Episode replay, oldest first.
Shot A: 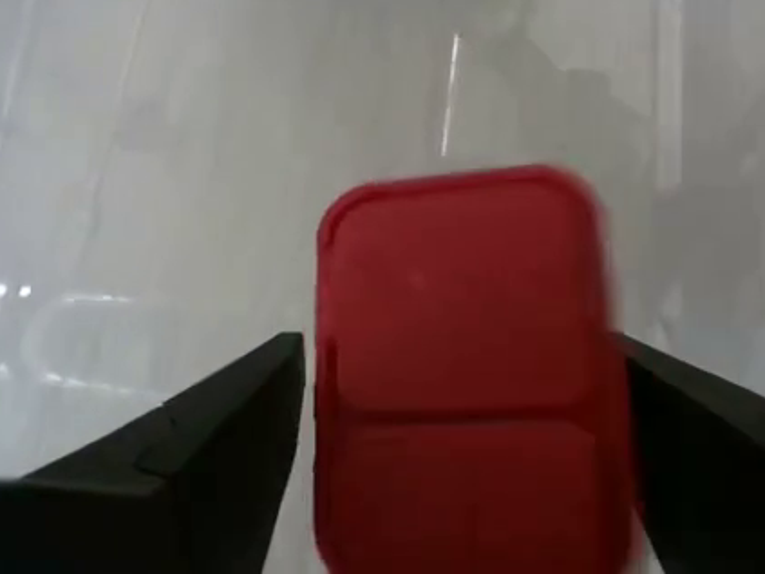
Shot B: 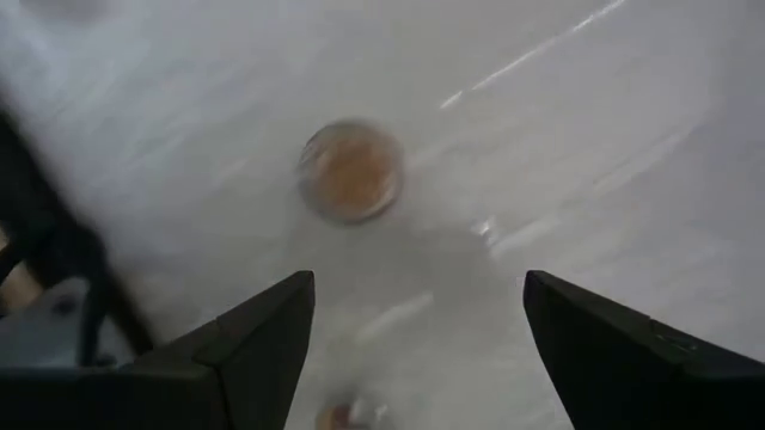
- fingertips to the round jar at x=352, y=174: 2.6 cm left, then 1.3 cm up, then 8.3 cm forward
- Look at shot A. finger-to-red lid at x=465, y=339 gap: 2.8 cm
